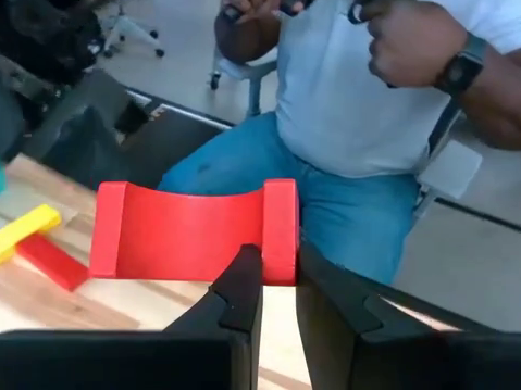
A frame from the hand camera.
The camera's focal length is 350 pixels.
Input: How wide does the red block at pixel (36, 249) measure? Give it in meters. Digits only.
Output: 0.026
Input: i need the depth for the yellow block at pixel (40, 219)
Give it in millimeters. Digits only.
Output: 379
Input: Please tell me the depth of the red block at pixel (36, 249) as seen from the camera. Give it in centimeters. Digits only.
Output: 35.3
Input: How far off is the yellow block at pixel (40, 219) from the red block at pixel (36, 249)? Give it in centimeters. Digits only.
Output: 3.9
